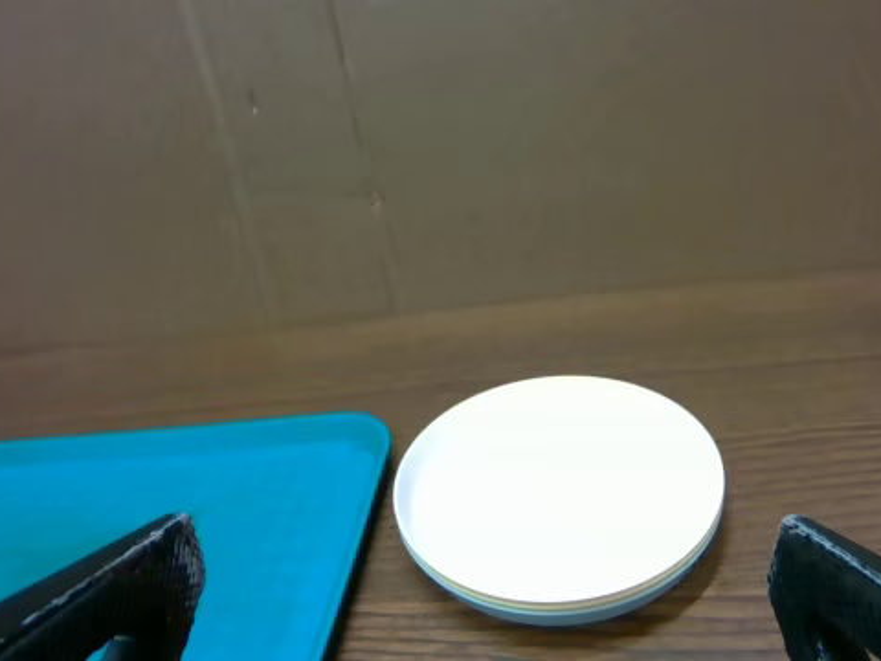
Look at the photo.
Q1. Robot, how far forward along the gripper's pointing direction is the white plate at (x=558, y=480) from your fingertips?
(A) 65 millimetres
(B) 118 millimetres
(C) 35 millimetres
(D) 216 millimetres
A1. D

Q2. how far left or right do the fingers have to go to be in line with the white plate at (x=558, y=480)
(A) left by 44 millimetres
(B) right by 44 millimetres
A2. B

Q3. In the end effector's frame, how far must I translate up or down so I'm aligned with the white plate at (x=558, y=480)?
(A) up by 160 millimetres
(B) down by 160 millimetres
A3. B

